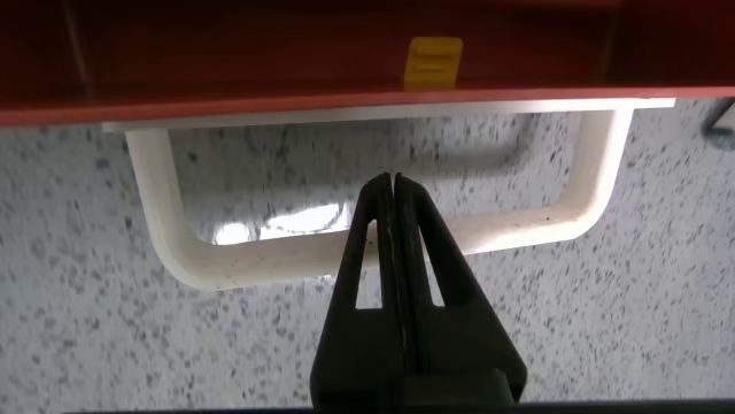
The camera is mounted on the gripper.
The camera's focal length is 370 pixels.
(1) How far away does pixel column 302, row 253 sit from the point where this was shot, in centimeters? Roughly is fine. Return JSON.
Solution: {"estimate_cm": 12}
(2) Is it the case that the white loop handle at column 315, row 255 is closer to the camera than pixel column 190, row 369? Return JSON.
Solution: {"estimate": true}
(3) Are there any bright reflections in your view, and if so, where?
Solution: Yes, glare on the speckled surface, inside the white loop
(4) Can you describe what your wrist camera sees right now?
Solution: A pair of black, tapered gripper fingers points up from the bottom of the view, with their tips close together. Beyond them is a white, rounded loop like a handle, attached along the edge of a red object that looks like a drawer or bin. A small yellow piece sits in the red object, and the surface behind is pale grey with dark speckles.
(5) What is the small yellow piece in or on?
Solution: The red drawer-like object
